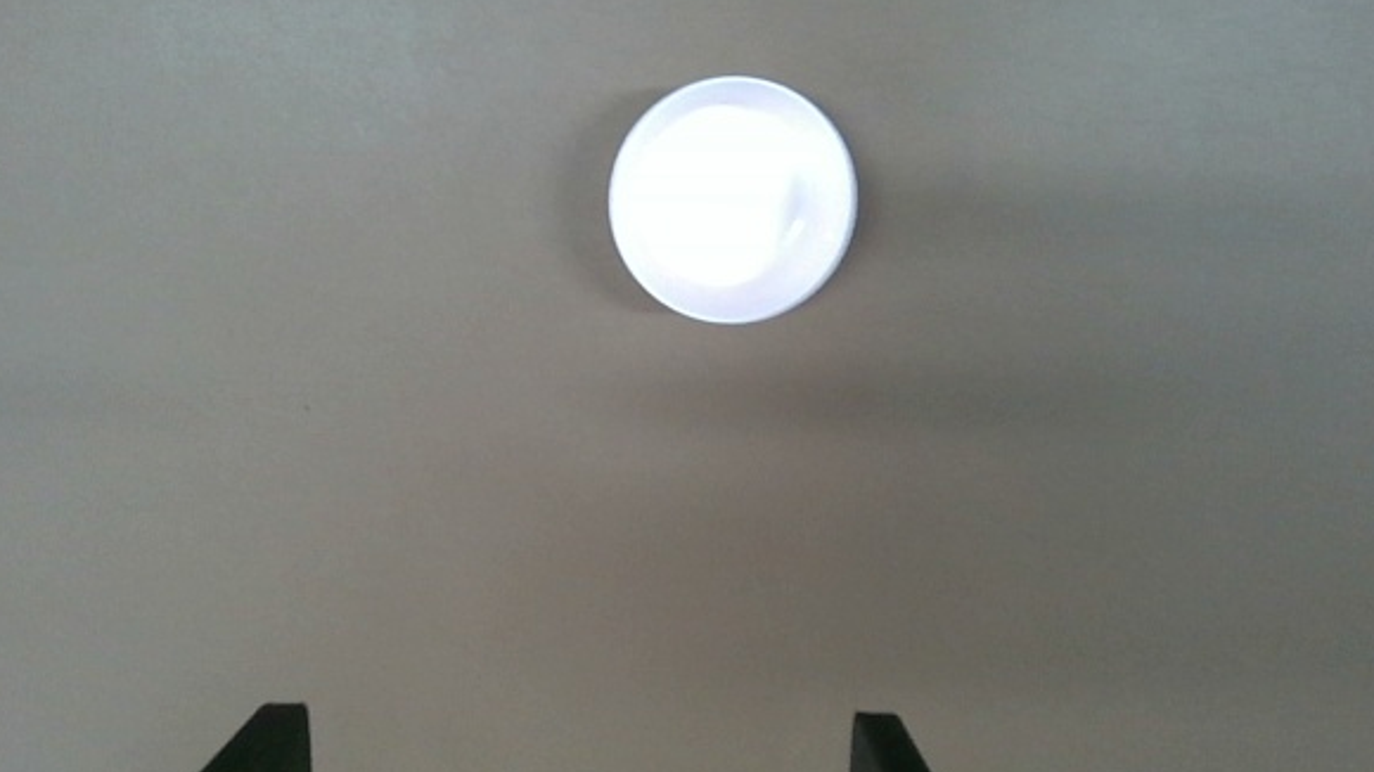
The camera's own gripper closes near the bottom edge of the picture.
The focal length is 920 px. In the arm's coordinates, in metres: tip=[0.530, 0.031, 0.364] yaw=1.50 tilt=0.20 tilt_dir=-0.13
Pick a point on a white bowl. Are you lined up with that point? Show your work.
White bowl: at (735, 195)
Spot straight below the gripper: (628, 344)
Offset right in the image: about 0.058 m
Offset up in the image: about 0.081 m
Image right, in the arm's axes = (cos(yaw), sin(yaw)) = (cos(1.50), sin(1.50)) = (0.071, 0.997)
Image up, in the arm's axes = (-sin(yaw), cos(yaw)) = (-0.997, 0.071)
Move = offset right * image right + offset up * image up = 0.058 * (0.071, 0.997) + 0.081 * (-0.997, 0.071) = (-0.077, 0.064) m
Goal = tip + move = (0.530, 0.031) + (-0.077, 0.064) = (0.453, 0.095) m
Distance to move = sqrt((-0.077)^2 + 0.064^2) = 0.100 m
Lined up (within 0.02 m)? 0.100 >= 0.02, so no
